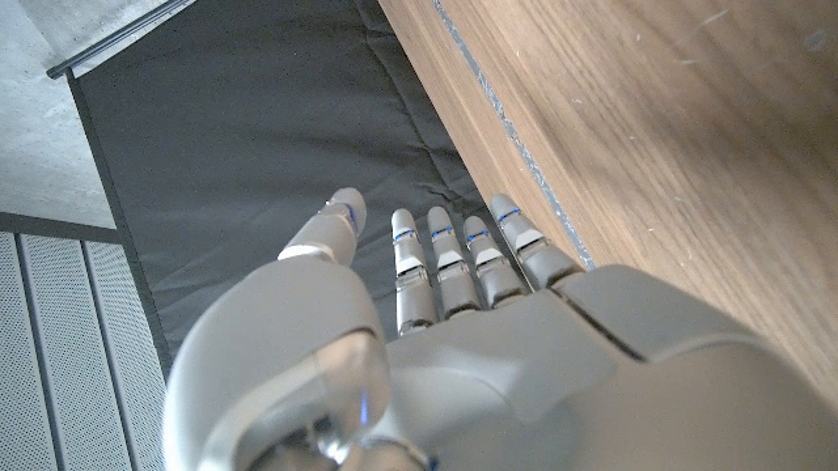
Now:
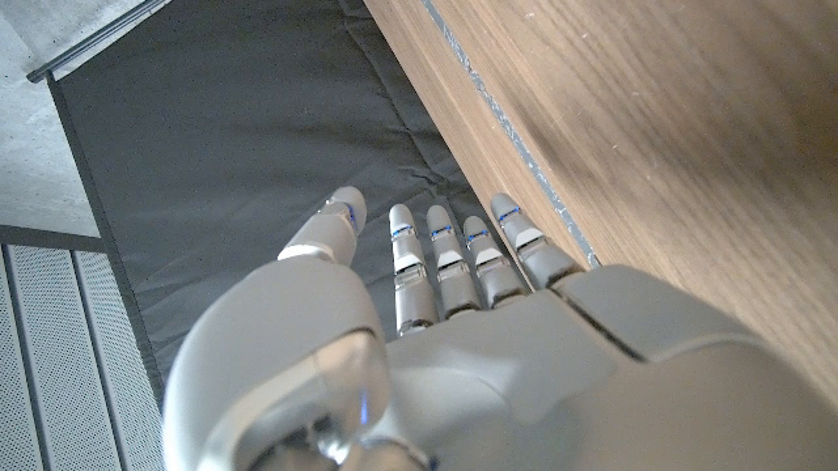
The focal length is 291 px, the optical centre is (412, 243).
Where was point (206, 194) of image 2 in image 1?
[224, 199]
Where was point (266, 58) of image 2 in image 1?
[287, 67]
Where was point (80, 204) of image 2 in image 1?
[92, 196]
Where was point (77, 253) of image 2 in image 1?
[89, 243]
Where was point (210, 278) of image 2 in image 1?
[227, 281]
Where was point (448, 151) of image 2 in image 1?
[465, 169]
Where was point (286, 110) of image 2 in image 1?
[305, 120]
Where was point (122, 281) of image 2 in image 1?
[139, 280]
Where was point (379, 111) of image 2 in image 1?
[398, 127]
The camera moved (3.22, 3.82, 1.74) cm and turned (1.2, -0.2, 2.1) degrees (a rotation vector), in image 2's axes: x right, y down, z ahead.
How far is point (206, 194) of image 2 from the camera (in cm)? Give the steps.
Same point in image 1: (224, 199)
Lens distortion: small
Without the rotation = (224, 199) rotated by (-1.2, 0.2, -2.1) degrees = (225, 212)
Disparity in x = 225 − 206 = 19 px
Pixels from centre = 225 − 412 = -187 px
Depth = (focal length × move right − pixels from centre × move ahead) / disparity = (291 × 3.22 − (-187) × 1.74) / 19 = (937.02 − (-325.38)) / 19 = 1262.4 / 19 = 66.4 cm
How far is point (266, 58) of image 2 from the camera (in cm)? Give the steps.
Same point in image 1: (287, 67)
Lens distortion: small, but non-square pixels can throw off triangulation
Depth ≈ 65.5 cm
